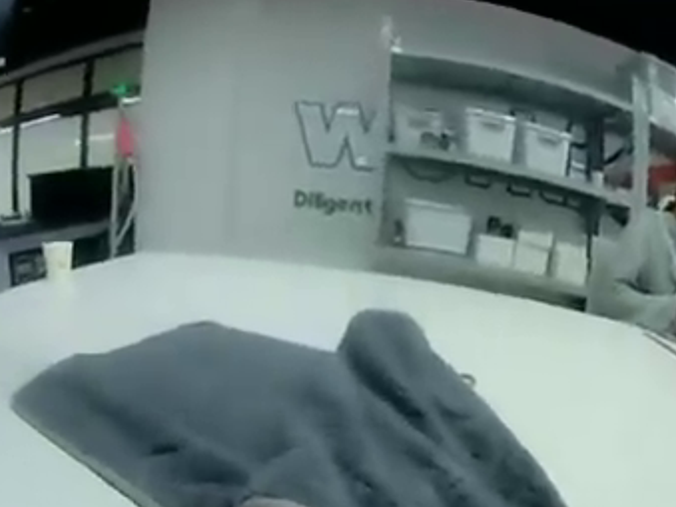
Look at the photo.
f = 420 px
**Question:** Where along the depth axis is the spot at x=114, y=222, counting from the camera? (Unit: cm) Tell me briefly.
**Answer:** From the lens, the spot at x=114, y=222 is about 260.4 cm away.

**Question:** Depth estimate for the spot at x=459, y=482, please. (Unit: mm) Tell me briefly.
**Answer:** The spot at x=459, y=482 sits 252 mm from the camera.

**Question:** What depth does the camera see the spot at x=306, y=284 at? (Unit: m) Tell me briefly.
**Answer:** The camera sees the spot at x=306, y=284 at a depth of 0.934 m.

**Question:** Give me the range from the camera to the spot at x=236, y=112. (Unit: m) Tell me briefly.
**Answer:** The camera is separated from the spot at x=236, y=112 by 2.733 m.

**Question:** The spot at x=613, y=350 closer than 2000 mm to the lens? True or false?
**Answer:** True

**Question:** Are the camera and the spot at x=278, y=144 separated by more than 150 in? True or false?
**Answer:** False

